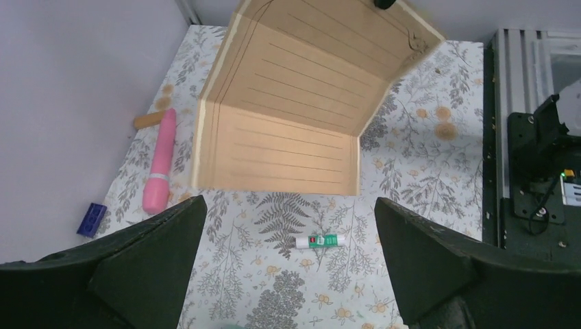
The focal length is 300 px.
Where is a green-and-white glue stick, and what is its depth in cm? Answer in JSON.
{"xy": [313, 241], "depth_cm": 49.7}
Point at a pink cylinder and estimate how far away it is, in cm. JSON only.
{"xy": [156, 190], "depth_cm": 54.7}
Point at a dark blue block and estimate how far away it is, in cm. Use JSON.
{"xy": [95, 212], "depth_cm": 57.5}
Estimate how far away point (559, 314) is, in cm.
5.1
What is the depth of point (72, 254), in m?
0.08
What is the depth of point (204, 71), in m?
0.70
